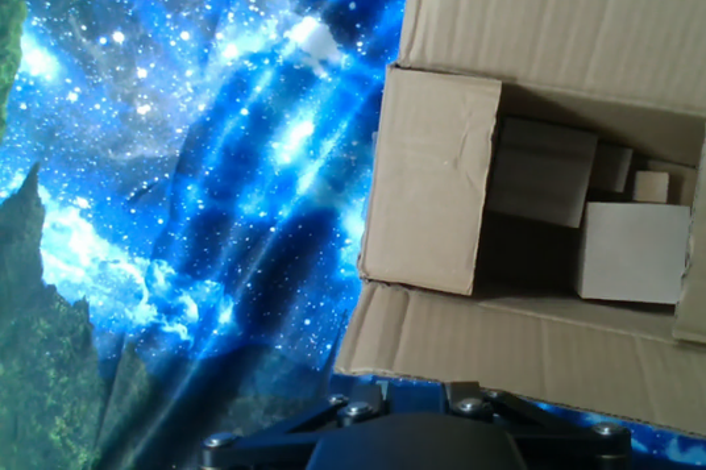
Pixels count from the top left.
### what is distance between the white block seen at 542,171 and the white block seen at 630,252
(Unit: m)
0.071 meters

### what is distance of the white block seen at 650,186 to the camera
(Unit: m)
0.398 meters

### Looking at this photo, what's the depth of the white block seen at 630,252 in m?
0.356 meters

